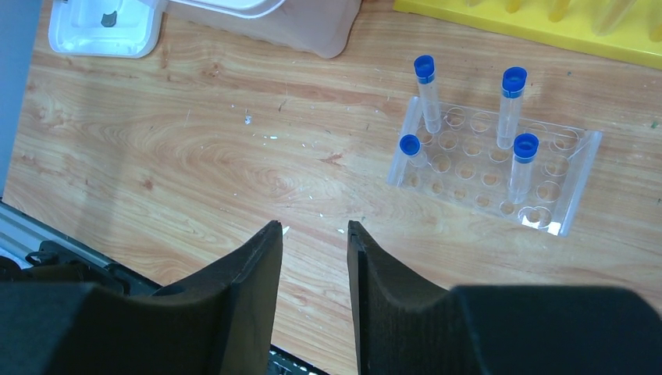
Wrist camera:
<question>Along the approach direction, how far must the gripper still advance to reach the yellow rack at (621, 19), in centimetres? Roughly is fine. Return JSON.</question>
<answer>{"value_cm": 16}</answer>
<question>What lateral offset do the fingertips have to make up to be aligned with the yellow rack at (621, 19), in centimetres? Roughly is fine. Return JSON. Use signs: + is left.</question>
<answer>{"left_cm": -22}</answer>
